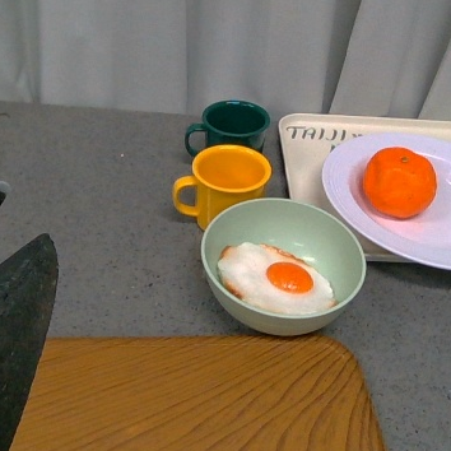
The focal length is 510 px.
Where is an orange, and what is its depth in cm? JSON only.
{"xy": [399, 184], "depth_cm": 51.3}
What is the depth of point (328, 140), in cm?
66.7
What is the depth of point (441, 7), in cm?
62.5
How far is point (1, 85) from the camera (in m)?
0.714
